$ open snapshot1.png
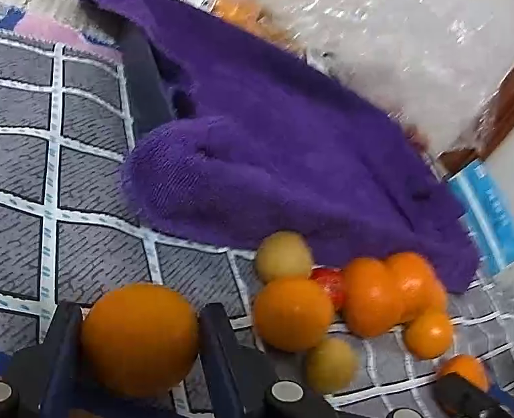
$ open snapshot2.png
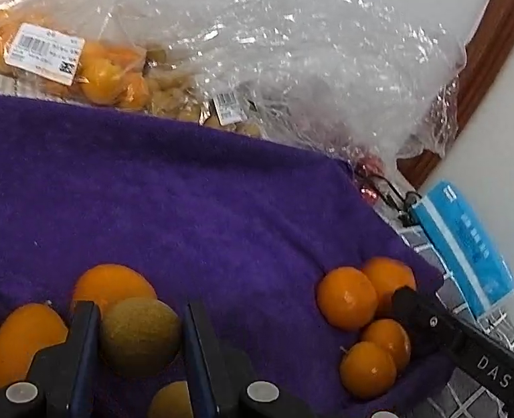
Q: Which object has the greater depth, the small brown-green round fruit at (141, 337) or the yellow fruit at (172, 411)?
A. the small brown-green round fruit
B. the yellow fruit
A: B
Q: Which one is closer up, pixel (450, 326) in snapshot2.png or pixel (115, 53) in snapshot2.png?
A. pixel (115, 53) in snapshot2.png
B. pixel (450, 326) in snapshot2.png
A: B
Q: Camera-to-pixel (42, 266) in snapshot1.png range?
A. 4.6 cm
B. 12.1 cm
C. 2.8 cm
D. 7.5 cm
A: B
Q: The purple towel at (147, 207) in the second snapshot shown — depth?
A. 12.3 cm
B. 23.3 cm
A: B
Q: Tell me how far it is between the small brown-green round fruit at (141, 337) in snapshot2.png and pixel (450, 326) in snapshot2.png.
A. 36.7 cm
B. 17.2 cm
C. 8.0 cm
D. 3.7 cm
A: B
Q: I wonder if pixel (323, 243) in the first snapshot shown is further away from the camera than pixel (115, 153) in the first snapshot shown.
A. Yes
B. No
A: A
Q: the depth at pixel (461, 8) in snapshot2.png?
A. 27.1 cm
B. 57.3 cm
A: B
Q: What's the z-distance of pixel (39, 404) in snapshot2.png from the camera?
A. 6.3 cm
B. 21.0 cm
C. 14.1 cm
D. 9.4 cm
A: A
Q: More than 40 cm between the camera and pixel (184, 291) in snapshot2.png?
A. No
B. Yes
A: A
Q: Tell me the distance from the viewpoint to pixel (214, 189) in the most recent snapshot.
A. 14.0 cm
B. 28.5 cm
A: B
